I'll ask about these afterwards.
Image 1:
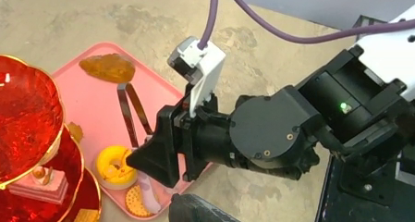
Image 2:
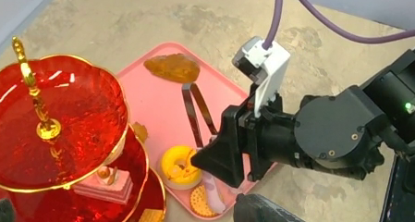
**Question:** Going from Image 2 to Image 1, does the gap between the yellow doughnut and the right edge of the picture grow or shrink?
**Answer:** grow

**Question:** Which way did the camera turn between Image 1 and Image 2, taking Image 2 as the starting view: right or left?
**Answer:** right

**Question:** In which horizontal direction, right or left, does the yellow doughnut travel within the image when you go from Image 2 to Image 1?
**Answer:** left

